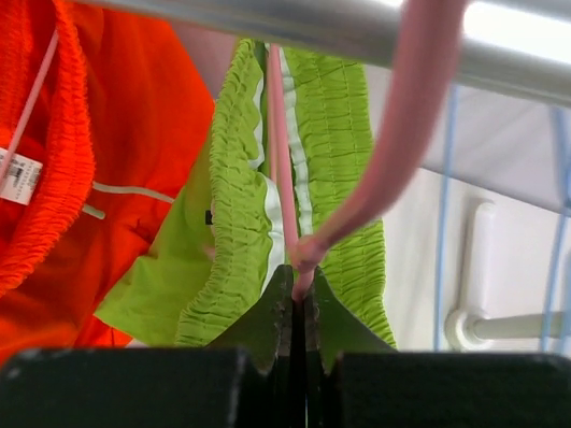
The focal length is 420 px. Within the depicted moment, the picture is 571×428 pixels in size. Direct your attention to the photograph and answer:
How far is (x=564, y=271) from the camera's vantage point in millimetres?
595

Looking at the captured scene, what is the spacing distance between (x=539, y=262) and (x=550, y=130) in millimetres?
218

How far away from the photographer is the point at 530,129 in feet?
1.581

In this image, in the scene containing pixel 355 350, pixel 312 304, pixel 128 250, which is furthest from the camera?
pixel 128 250

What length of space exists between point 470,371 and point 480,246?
612mm

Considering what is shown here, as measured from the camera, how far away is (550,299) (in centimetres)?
55.8

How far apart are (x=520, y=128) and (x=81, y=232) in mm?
493

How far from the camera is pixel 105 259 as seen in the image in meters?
0.464

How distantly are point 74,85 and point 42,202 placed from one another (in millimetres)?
81

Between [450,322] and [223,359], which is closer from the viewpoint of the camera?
[223,359]

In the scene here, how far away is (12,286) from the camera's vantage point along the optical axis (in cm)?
24.7

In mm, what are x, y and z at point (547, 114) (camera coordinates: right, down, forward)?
(293, -111, 452)

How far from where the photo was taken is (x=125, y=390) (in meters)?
0.033

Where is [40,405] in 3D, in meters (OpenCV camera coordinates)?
(-0.019, 0.015, 0.032)

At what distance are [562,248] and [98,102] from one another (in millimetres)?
643

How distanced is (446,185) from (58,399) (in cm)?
63.6

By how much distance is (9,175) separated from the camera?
27.7 cm

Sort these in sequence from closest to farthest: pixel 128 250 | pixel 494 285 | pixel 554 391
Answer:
pixel 554 391
pixel 128 250
pixel 494 285

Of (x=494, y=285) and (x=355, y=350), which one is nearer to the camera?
(x=355, y=350)

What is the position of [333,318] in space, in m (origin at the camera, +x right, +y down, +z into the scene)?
(0.011, 0.023, 0.093)

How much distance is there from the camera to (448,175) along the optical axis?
24.48 inches

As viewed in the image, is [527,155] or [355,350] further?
[527,155]

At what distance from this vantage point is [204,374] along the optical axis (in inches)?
1.30
